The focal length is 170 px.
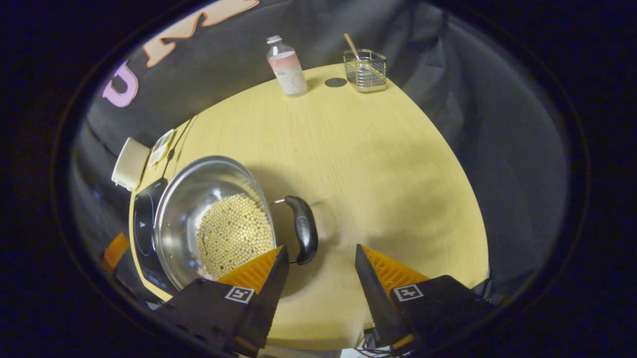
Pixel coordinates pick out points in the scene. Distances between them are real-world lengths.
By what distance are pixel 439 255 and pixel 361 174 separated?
19.0 cm

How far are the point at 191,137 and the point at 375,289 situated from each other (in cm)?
61.1

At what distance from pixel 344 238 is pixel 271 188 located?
14.6 centimetres

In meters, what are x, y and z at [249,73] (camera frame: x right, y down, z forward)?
(-0.221, -0.383, 0.388)

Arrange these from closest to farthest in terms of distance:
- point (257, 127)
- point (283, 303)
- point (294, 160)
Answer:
point (283, 303) → point (294, 160) → point (257, 127)

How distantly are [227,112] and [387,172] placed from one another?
0.471 meters

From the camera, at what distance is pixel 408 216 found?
20.4 cm

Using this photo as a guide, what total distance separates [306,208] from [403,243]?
14.7 cm

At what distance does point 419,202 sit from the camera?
0.209m

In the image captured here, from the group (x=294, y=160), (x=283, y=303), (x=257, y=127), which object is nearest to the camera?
(x=283, y=303)

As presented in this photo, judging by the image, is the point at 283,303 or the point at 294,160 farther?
the point at 294,160

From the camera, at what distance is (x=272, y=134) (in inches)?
12.58

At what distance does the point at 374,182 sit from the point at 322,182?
0.259 ft

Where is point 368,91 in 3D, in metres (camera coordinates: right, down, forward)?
(0.117, -0.236, 0.326)

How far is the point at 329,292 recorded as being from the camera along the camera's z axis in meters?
0.177

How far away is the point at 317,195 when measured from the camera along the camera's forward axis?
245 millimetres

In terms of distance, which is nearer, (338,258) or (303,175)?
(338,258)

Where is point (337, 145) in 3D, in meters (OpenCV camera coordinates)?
(0.032, -0.065, 0.276)

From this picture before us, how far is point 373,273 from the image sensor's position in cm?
9.2

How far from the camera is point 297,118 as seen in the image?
0.327 meters

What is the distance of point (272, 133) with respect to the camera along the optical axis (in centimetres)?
32.1

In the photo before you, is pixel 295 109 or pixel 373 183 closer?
pixel 373 183

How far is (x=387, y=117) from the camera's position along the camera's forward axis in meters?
0.283
